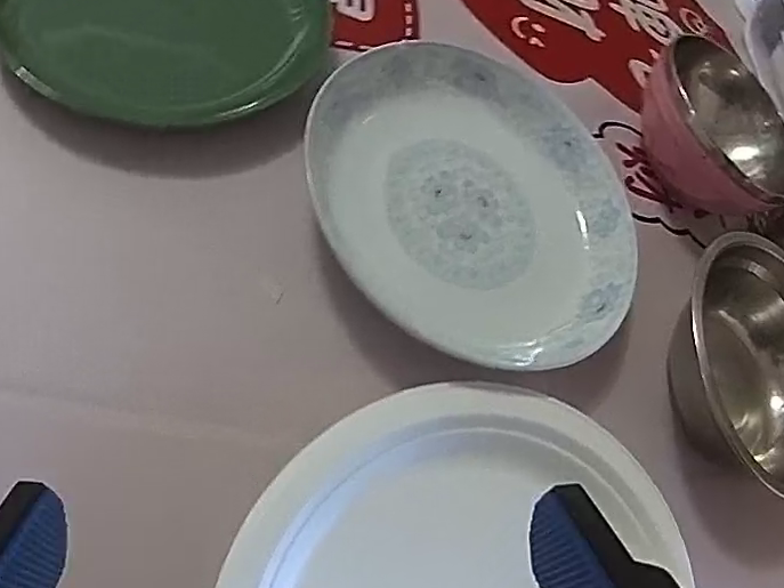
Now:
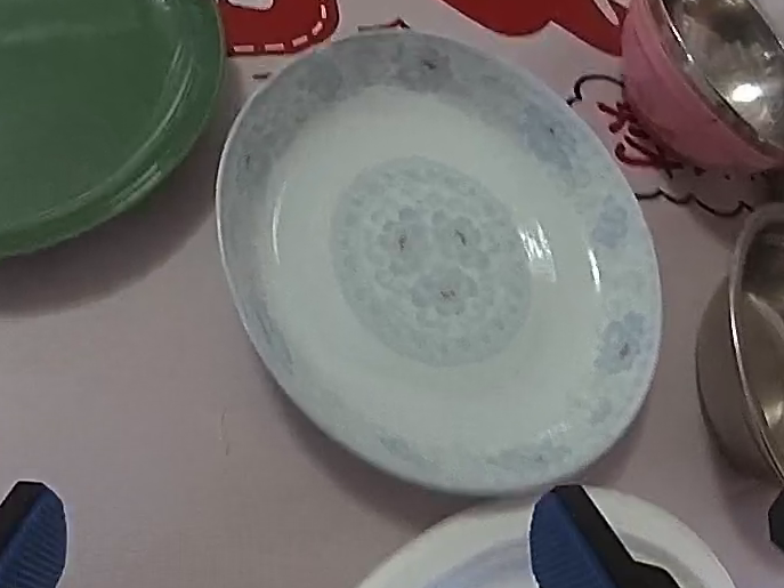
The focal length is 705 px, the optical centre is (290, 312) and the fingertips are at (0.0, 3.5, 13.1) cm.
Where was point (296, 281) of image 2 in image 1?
[354, 199]
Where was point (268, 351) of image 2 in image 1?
[328, 230]
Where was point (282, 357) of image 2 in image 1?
[336, 240]
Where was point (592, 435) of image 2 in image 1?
[564, 354]
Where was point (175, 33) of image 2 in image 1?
[292, 10]
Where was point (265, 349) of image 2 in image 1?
[326, 228]
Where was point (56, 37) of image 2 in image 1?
[205, 0]
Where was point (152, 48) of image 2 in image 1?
[273, 20]
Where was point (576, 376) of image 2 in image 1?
[559, 317]
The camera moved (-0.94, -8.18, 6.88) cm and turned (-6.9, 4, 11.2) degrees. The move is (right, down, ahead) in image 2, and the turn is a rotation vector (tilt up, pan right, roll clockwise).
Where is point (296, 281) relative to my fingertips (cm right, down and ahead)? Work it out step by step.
Match in image 1: (354, 199)
Lens distortion: small
Corrected for the turn = (354, 199) rotated by (6.9, -4, -11.2) degrees = (274, 105)
Shift in y = 105 - 281 = -176 px
Pixels from centre = 105 - 312 = -207 px
Depth = (focal length * move down - pixels from centre * move ahead) / shift = (705 * (-8.18) - (-207) * 6.88) / (-176) = (-5766.9 - (-1424.16)) / (-176) = -4342.74 / (-176) = 24.7 cm
Right of the camera = (x - centre x) * depth / focal length = (296 - 290) * 24.7 / 705 = 0.2 cm
Down from the camera = (y - centre y) * depth / focal length = (281 - 312) * 24.7 / 705 = -1.1 cm
From the fingertips = (right, down, depth) - fingertips = (0.2, -1.1, 24.7) - (0.0, 3.5, 13.1) = (0.2, -4.6, 11.6) cm
Between the fingers? no
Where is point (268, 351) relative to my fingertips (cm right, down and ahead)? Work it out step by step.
Match in image 1: (328, 230)
Lens distortion: small
Corrected for the turn = (328, 230) rotated by (6.9, -4, -11.2) degrees = (254, 142)
Shift in y = 142 - 351 = -209 px
Pixels from centre = 142 - 312 = -170 px
Depth = (focal length * move down - pixels from centre * move ahead) / shift = (705 * (-8.18) - (-170) * 6.88) / (-209) = (-5766.9 - (-1169.6)) / (-209) = -4597.3 / (-209) = 22.0 cm
Right of the camera = (x - centre x) * depth / focal length = (268 - 290) * 22.0 / 705 = -0.7 cm
Down from the camera = (y - centre y) * depth / focal length = (351 - 312) * 22.0 / 705 = 1.2 cm
From the fingertips = (right, down, depth) - fingertips = (-0.7, 1.2, 22.0) - (0.0, 3.5, 13.1) = (-0.7, -2.3, 8.9) cm
Between the fingers? no
